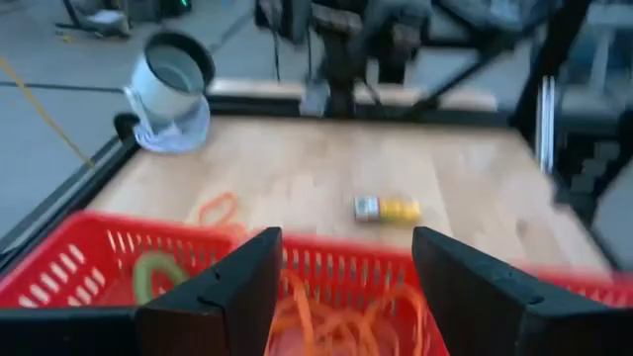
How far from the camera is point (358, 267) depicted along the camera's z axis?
0.613 feet

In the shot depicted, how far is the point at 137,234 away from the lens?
203 millimetres

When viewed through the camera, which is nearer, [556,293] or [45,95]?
[556,293]

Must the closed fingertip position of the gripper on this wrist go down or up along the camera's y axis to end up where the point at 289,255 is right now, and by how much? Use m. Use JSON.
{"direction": "down", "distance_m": 0.026}

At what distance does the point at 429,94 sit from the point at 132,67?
329.7 centimetres

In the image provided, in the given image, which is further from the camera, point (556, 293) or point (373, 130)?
point (373, 130)

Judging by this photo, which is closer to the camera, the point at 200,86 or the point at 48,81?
the point at 200,86

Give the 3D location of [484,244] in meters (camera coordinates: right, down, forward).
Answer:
(0.219, 0.084, 0.422)

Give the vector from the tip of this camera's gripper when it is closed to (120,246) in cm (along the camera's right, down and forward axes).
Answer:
(-14.2, 2.4, 10.1)

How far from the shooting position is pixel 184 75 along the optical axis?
557 millimetres

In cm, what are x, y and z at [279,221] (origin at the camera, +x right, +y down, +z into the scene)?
(-5.6, 5.7, 45.5)

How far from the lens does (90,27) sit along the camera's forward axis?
363.0cm

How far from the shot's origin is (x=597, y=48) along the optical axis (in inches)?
61.48

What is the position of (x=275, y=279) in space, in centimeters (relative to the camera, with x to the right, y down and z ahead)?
(-1.3, 2.8, 9.3)

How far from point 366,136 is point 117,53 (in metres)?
3.699

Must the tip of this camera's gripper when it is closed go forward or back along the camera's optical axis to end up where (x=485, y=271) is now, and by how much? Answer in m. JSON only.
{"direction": "back", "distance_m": 0.038}

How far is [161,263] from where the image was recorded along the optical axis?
19.5cm

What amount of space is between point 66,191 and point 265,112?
170.7cm

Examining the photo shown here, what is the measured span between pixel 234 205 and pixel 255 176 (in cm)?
6.8

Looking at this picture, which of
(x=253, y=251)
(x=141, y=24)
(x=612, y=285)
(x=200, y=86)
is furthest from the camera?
(x=141, y=24)

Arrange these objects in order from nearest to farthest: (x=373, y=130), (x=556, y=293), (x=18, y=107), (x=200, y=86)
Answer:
1. (x=556, y=293)
2. (x=200, y=86)
3. (x=373, y=130)
4. (x=18, y=107)

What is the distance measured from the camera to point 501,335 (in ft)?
0.208

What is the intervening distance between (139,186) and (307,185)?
0.879 ft

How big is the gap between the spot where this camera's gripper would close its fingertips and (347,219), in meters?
0.352

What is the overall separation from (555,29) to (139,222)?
0.637 meters

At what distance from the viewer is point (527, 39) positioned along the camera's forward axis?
1.715 feet

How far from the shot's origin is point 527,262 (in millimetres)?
401
